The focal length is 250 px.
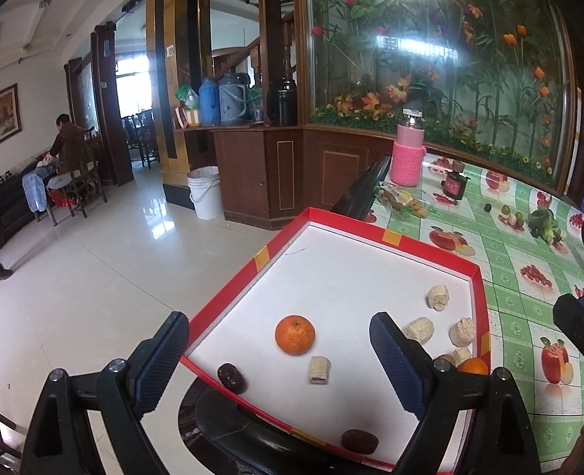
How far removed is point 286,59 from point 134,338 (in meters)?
1.923

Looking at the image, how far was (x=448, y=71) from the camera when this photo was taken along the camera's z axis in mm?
924

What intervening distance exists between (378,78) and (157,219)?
2025 millimetres

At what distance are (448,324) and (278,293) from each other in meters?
0.192

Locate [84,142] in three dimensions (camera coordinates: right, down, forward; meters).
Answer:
(-2.286, -1.093, 1.850)

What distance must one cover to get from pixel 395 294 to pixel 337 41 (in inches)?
59.20

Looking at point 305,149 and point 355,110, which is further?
point 305,149

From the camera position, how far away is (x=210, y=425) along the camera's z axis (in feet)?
0.460

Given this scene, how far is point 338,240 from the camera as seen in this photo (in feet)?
1.083

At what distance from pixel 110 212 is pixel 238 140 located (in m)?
1.772

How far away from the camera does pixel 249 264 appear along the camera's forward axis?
245 millimetres

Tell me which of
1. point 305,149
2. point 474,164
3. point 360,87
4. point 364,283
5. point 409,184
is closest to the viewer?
point 364,283

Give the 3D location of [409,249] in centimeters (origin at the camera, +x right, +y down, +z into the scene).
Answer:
(15.7, 1.5, 30.1)

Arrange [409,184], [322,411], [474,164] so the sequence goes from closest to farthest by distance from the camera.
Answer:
[322,411] → [409,184] → [474,164]

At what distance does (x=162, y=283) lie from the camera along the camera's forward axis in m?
1.294

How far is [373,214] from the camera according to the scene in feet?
1.391

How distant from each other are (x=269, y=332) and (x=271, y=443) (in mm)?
101

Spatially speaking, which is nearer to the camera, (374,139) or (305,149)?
(374,139)

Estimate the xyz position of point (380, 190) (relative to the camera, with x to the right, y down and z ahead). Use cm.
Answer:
(17.2, -9.2, 45.0)

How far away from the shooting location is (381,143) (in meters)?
1.260

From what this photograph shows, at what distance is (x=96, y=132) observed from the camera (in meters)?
2.442

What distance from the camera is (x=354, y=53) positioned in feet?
3.638

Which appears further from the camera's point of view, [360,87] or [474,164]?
[360,87]
